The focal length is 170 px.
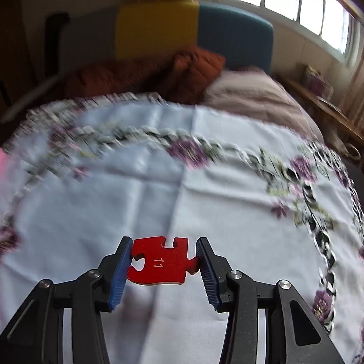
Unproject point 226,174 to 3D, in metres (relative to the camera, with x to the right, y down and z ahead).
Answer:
(0.057, -0.010, 0.216)

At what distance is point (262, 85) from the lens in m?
0.426

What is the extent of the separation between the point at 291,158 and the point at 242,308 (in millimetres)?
286

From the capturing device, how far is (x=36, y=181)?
0.170 m

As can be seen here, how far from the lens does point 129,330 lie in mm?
96

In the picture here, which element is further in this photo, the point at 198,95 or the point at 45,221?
the point at 198,95

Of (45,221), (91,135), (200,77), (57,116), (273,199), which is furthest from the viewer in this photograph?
(200,77)

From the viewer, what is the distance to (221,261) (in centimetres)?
8.8

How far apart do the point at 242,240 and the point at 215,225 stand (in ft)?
0.109

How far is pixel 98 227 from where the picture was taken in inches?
5.99

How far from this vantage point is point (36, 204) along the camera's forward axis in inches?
5.95

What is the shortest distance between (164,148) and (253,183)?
128 mm

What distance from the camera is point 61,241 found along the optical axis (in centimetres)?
13.4

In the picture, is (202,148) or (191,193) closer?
(191,193)

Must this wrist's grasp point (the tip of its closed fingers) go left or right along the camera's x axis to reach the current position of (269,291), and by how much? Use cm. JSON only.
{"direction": "right", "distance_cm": 5.8}

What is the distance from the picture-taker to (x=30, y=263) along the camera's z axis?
10.9 centimetres

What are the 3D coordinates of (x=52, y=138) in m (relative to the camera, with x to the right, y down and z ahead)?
(-0.225, -0.082, 0.235)

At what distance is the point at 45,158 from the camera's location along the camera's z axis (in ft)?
0.666

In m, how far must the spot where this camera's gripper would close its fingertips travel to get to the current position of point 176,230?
0.038

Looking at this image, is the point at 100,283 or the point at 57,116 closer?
the point at 100,283

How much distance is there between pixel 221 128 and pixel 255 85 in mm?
300

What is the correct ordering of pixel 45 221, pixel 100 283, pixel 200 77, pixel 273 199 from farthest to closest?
pixel 200 77 > pixel 273 199 > pixel 45 221 > pixel 100 283

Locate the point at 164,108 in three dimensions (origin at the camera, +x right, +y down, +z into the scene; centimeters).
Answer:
(-3.2, -14.2, 30.6)

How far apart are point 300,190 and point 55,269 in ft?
1.076

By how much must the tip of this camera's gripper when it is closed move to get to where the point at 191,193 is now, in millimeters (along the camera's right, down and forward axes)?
(23, -34, 67)

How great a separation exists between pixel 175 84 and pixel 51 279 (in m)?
0.530

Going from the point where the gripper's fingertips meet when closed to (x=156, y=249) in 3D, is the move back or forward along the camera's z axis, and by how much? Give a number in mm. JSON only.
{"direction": "back", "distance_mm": 19}
